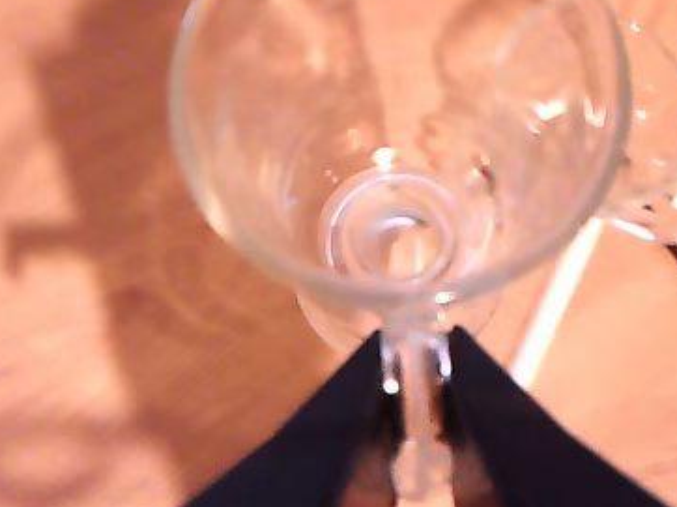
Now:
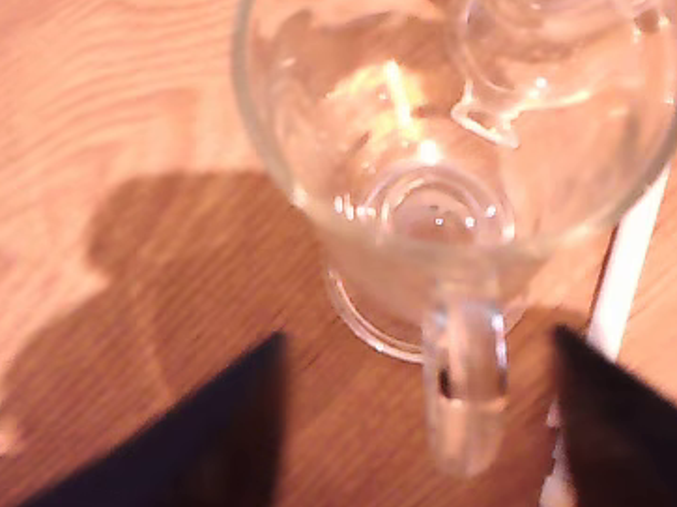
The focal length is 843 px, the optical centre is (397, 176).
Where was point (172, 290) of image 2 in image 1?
[243, 330]
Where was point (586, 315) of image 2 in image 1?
hidden
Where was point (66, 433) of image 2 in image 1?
[170, 415]
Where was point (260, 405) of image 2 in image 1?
on the gripper
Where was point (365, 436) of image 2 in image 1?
hidden
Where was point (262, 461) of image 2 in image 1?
on the gripper
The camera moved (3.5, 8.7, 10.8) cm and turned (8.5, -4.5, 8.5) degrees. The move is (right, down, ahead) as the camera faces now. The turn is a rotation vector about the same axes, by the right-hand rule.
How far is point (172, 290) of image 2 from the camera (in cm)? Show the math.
Same point in image 1: (243, 330)
Lens distortion: small
Corrected for the turn = (243, 330) rotated by (-8.5, 4.5, -8.5) degrees = (340, 478)
Parallax in y = 478 − 290 = 188 px
Pixels from centre = 478 − 176 = 302 px
Depth = (focal length × move down − pixels from centre × move ahead) ÷ parallax = (843 × 8.7 − 302 × 10.8) ÷ 188 = (7334.1 − 3261.6) ÷ 188 = 4072.5 ÷ 188 = 21.7 cm
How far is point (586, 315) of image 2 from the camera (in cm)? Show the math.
Same point in image 1: hidden, so can't triangulate
Depth ≈ 21.4 cm
